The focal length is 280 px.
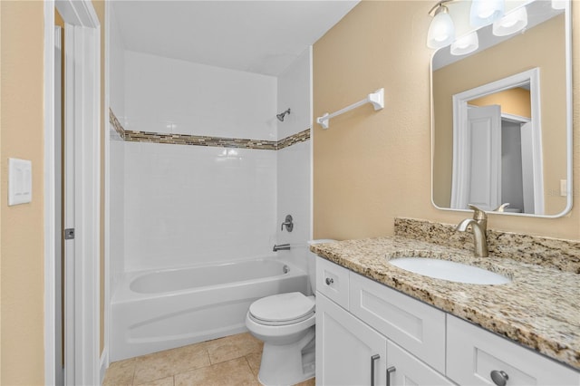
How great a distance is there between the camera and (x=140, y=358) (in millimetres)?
1881

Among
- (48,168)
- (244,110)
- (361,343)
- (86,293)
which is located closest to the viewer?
(48,168)

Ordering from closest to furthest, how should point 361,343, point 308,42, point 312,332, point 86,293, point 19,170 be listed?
1. point 19,170
2. point 361,343
3. point 86,293
4. point 312,332
5. point 308,42

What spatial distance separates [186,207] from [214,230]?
1.19 ft

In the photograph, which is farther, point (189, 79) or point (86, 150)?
point (189, 79)

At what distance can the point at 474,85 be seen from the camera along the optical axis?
120 centimetres

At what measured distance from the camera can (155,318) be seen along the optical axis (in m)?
1.96

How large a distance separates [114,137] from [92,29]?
0.71 meters

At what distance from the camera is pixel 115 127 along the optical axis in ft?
6.55

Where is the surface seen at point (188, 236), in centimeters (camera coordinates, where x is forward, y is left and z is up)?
(272, 100, -43)

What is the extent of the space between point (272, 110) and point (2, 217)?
2720 millimetres

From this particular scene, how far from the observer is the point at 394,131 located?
156 cm

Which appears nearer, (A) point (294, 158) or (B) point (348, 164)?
(B) point (348, 164)

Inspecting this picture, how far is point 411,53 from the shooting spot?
4.78 ft

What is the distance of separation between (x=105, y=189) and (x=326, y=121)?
1580 mm

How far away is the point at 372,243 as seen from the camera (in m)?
1.33

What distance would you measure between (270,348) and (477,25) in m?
1.91

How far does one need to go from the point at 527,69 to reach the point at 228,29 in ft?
6.39

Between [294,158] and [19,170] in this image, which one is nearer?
[19,170]

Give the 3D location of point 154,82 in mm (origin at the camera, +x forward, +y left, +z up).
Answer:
(2588, 1273, 1034)

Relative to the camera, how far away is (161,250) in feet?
8.57

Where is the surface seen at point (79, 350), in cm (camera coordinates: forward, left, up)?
(144, 110, -82)

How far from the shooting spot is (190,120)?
274 cm
